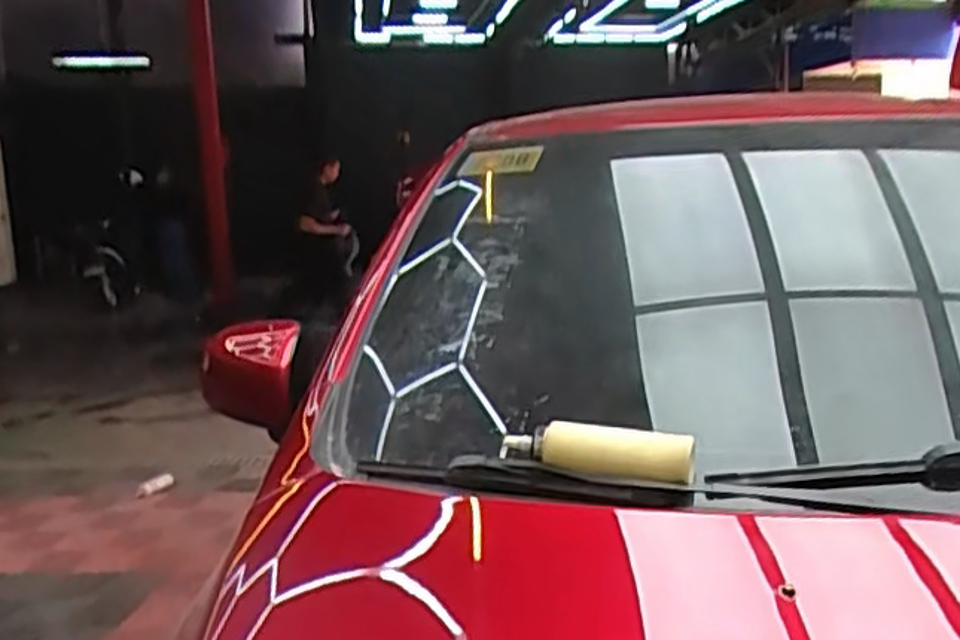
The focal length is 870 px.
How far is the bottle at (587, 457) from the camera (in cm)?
89.9
